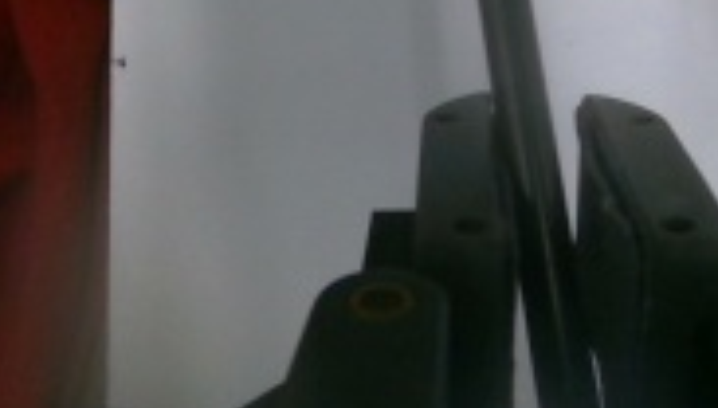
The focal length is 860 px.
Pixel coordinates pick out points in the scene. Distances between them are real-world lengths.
dist the spot at (x=319, y=233) to the spot at (x=237, y=9) ... 49 mm
Euclidean the spot at (x=33, y=17)–the spot at (x=233, y=68) ... 95 mm
depth to the spot at (x=319, y=233) ... 169 mm
estimated depth of the spot at (x=233, y=68) ... 174 mm
camera range to the spot at (x=480, y=319) ... 75 mm
